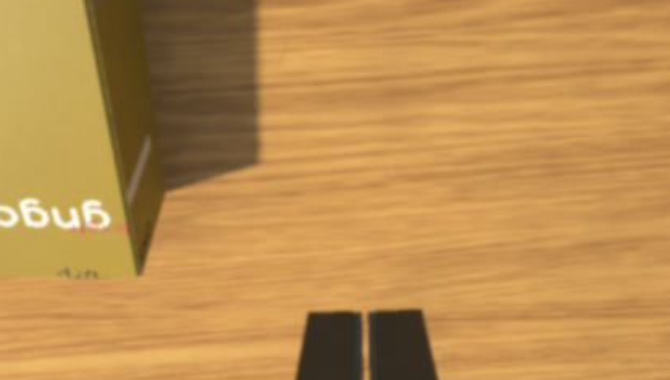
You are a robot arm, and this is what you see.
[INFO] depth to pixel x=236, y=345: 256 mm
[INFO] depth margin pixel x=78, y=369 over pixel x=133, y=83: 107 mm
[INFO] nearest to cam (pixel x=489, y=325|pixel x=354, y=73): Pixel x=354, y=73
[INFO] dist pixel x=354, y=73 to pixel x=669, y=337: 178 mm
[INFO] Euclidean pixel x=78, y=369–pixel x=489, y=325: 160 mm
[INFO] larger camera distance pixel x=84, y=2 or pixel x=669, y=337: Pixel x=669, y=337
